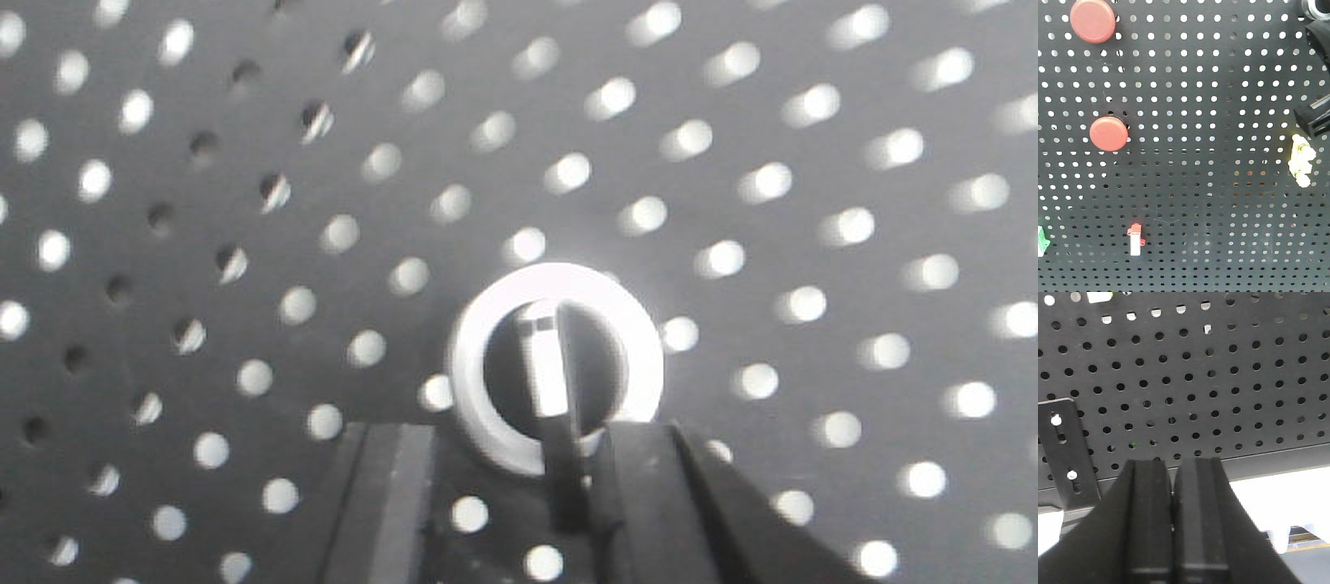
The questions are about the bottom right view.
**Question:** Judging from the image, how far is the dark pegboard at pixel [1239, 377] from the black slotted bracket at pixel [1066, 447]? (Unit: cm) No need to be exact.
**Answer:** Just about 13 centimeters.

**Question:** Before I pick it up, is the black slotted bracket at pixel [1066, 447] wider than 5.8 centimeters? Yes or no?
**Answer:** No

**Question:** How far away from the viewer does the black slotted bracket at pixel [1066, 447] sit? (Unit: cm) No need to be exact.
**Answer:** Maybe 26 centimeters.

